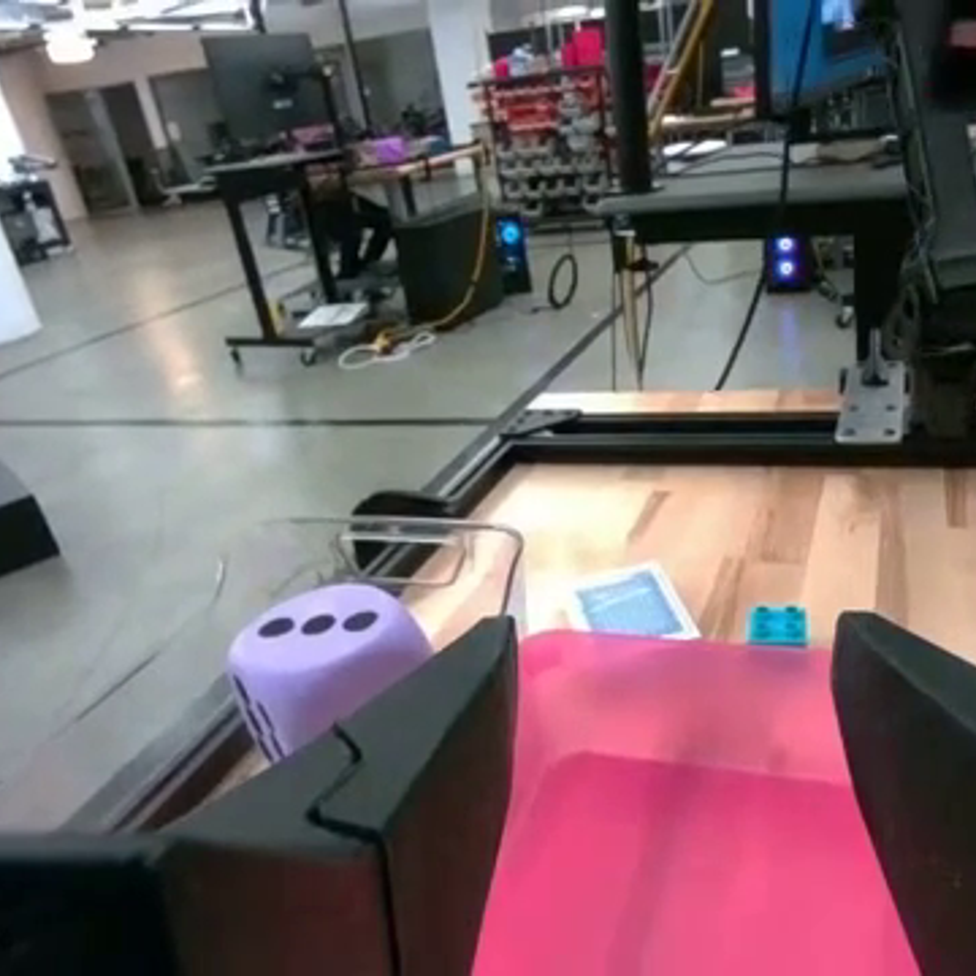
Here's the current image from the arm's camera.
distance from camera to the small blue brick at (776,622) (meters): 0.48
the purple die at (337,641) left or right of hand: left
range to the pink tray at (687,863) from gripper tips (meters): 0.29
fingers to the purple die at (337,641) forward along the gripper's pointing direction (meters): 0.26
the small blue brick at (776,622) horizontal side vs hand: right
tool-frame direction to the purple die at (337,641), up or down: down
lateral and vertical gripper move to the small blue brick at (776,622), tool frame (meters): 0.09 to the right and 0.17 down
